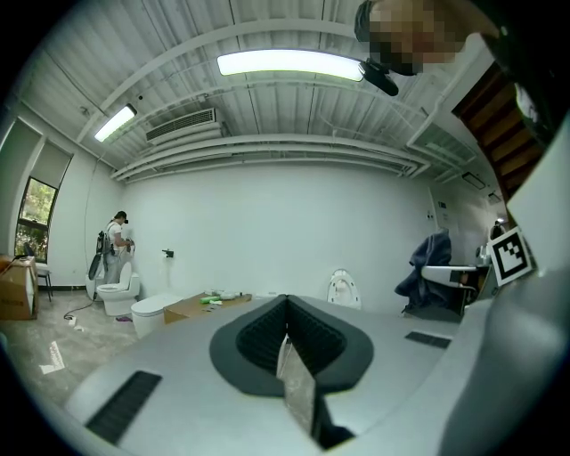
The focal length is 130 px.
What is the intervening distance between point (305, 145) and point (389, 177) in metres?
1.540

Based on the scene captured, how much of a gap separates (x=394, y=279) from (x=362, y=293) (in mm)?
576

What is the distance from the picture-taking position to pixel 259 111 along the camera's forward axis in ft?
4.577

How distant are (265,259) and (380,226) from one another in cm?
166.2

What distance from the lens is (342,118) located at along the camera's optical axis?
1.428 meters

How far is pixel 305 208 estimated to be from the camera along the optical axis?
1766 mm

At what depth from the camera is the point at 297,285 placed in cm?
157.4

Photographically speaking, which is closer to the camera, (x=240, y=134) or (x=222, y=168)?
(x=240, y=134)

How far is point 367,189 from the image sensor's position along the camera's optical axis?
1811 millimetres

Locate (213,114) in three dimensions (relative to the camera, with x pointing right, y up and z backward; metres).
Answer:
(-0.840, 1.343, -1.177)

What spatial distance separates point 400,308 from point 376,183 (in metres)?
1.951

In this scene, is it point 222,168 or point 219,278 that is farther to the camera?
point 222,168

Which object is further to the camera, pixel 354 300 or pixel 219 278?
pixel 219 278

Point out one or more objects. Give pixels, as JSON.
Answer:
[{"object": "person", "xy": [117, 245]}]

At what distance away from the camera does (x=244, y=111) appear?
4.523 feet

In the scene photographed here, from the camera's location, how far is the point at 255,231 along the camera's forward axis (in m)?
1.720

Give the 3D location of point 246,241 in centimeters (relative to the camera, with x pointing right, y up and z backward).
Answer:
(-50.3, -16.6, -169.2)

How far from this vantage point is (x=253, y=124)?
1.588 metres
